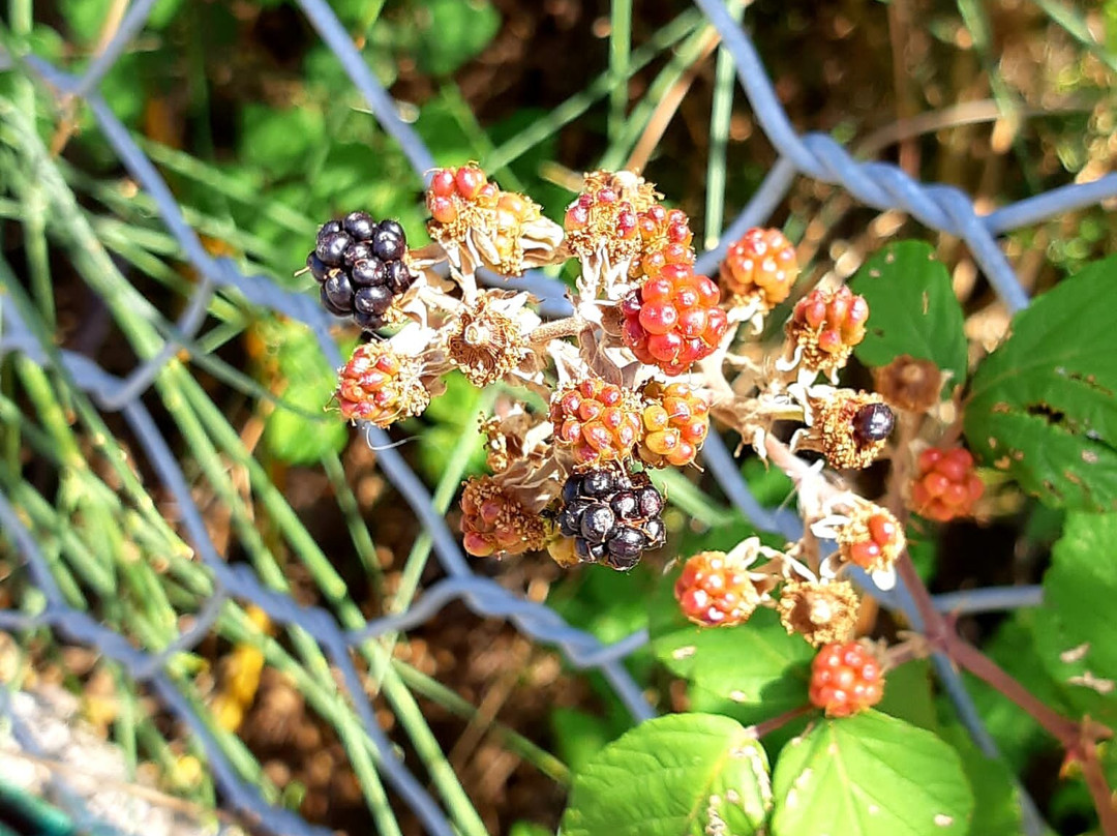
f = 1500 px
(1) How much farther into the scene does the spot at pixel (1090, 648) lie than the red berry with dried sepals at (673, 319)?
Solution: 2.7 inches
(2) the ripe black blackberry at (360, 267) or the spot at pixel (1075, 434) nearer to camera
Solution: the ripe black blackberry at (360, 267)
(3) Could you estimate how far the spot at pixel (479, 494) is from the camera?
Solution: 9.1 inches
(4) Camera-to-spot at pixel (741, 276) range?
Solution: 9.6 inches
